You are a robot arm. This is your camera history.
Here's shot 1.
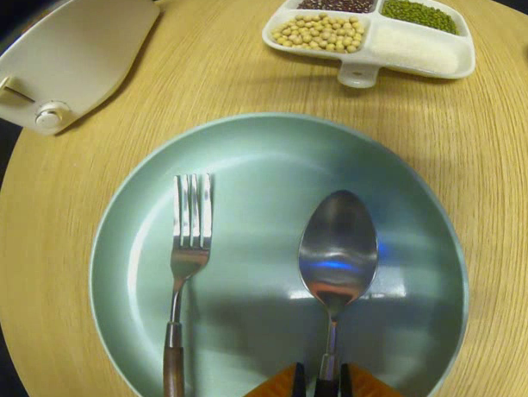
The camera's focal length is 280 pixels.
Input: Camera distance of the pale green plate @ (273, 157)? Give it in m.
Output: 0.155
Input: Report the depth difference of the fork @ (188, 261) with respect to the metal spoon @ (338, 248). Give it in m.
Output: 0.024
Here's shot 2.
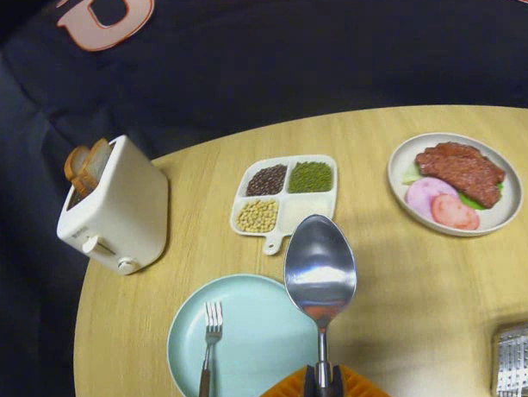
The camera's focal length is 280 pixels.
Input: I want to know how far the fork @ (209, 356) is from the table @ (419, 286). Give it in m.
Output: 0.273
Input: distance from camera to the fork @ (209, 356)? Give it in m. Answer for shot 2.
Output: 0.288
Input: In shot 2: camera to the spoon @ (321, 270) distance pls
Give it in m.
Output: 0.148
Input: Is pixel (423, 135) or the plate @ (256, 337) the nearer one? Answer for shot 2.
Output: plate @ (256, 337)
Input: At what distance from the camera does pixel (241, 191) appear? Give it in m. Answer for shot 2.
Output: 0.462
